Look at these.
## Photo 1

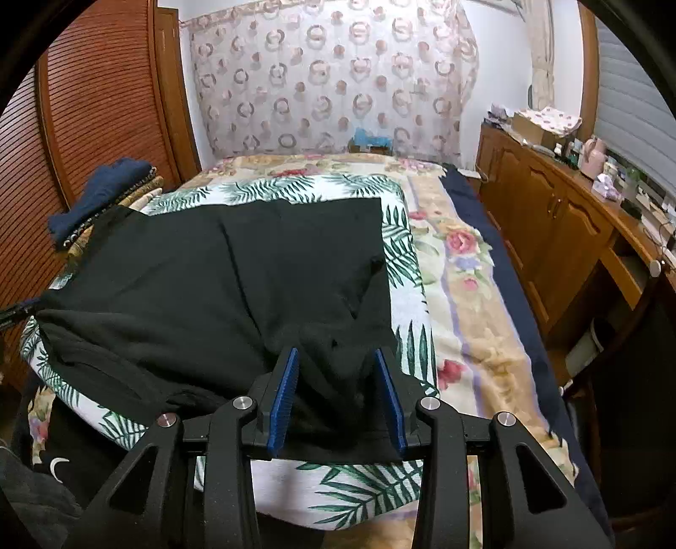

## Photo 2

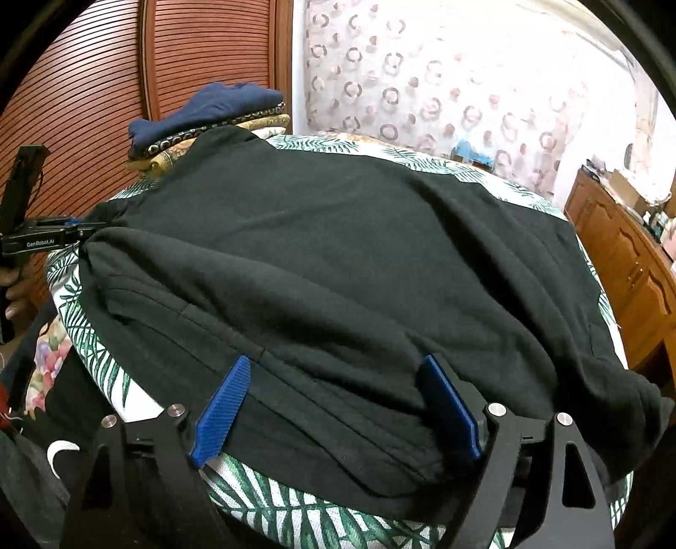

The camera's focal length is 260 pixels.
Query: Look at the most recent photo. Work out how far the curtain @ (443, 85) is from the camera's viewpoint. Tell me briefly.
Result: 50.7 inches.
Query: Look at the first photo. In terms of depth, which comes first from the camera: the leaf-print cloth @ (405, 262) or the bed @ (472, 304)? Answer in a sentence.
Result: That's the leaf-print cloth.
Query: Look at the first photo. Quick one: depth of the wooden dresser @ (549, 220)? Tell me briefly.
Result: Maybe 35.3 inches.
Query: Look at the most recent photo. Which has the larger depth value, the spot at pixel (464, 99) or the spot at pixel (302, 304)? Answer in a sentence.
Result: The more distant is the spot at pixel (464, 99).
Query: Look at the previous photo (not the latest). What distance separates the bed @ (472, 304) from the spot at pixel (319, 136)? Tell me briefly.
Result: Looks like 70.0 inches.
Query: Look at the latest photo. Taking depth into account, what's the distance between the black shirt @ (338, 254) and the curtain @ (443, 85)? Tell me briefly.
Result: Best guess: 75.1 inches.
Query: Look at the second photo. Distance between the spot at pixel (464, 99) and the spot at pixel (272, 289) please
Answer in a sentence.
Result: The distance is about 76.8 inches.
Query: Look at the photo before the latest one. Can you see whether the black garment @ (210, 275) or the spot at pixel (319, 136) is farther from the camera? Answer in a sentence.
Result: That would be the spot at pixel (319, 136).
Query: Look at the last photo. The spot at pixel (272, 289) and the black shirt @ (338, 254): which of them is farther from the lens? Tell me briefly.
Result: The black shirt @ (338, 254), by depth.
